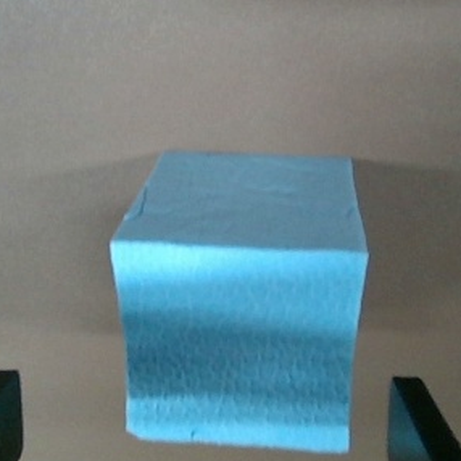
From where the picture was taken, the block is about 5.6in away.
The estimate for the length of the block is 3.1in.
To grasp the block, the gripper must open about 2.1in.
